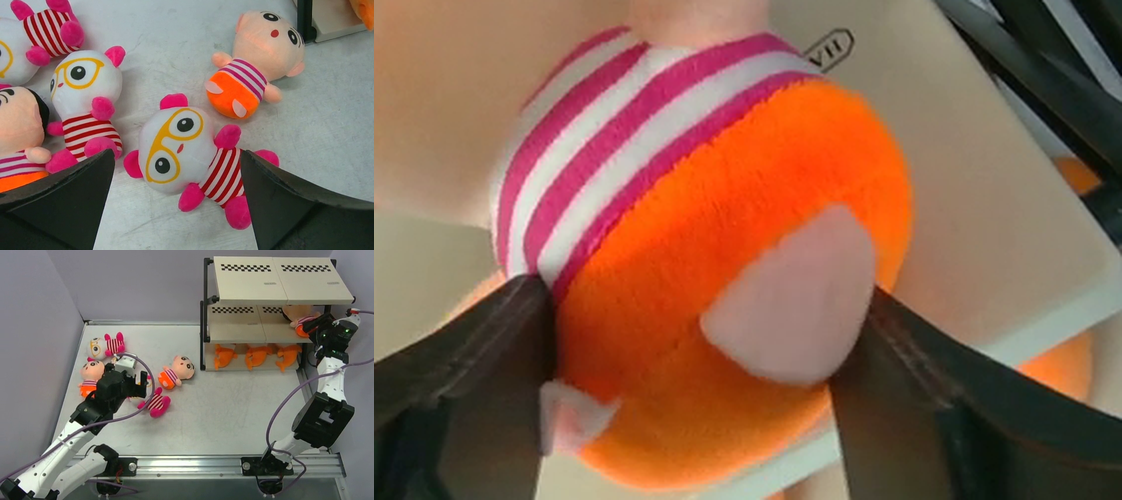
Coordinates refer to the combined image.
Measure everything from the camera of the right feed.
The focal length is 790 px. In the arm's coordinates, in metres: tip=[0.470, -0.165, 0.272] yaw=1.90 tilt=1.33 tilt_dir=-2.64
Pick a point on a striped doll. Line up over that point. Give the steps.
Striped doll: at (657, 164)
Where the gripper would land: (676, 280)
Offset right in the image ≈ 0.017 m (measured in the arm's xy plane; from this camera angle, the point appears left of the landing spot)
Offset up in the image ≈ 0.010 m
Image right, in the arm's axes = (cos(yaw), sin(yaw)) = (cos(1.90), sin(1.90)) = (-0.323, 0.946)
Image up, in the arm's axes = (-sin(yaw), cos(yaw)) = (-0.946, -0.323)
Move = offset right · image right + offset up · image up = 0.017 · (-0.323, 0.946) + 0.010 · (-0.946, -0.323) = (-0.015, 0.013) m
New position = tip + move = (0.470, -0.165) + (-0.015, 0.013) = (0.455, -0.152) m
Length of the move = √((-0.015)² + 0.013²) = 0.01985 m
Lined up before the move (within 0.02 m)? 0.01985 < 0.02, so yes
